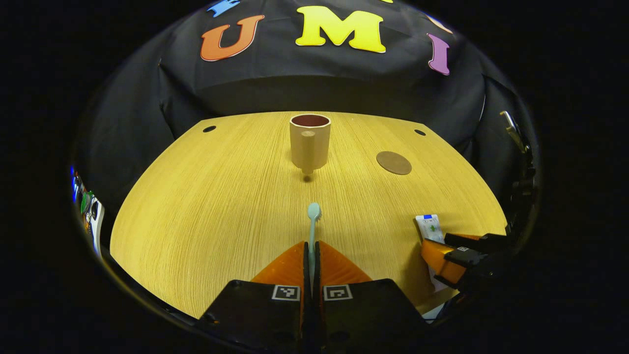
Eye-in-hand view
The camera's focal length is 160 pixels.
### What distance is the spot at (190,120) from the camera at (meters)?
0.496

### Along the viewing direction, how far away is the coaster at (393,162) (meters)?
0.305

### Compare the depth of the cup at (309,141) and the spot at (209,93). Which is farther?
spot at (209,93)

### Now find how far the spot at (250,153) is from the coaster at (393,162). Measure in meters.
0.311

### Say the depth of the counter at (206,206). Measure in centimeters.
19.9

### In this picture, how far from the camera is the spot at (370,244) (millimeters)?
173

